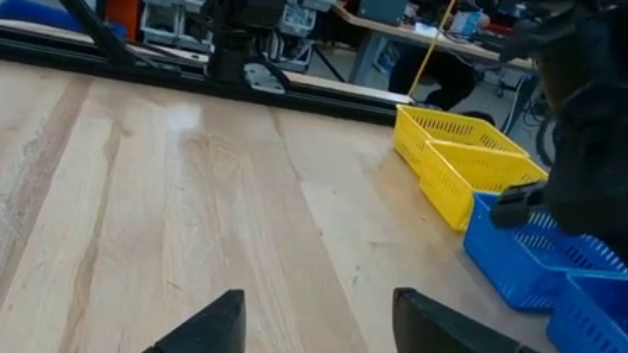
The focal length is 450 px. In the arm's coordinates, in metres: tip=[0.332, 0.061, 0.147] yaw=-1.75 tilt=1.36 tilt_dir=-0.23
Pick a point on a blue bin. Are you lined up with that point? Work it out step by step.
Blue bin: at (606, 346)
Where the gripper would land, going straight down: below the picture
Offset right in the picture ≈ 0.256 m
Offset up in the picture ≈ 0.140 m
Picture right, in the arm's axes = (cos(yaw), sin(yaw)) = (cos(-1.75), sin(-1.75)) = (-0.178, -0.984)
Picture up, in the arm's axes = (-sin(yaw), cos(yaw)) = (0.984, -0.178)
Move = offset right · picture right + offset up · picture up = 0.256 · (-0.178, -0.984) + 0.140 · (0.984, -0.178) = (0.092, -0.277) m
Target = tip + move = (0.332, 0.061) + (0.092, -0.277) = (0.424, -0.216) m
Length of the move = √(0.092² + (-0.277)²) = 0.292 m
Lined up (within 0.02 m)? 0.292 ≥ 0.02, so no
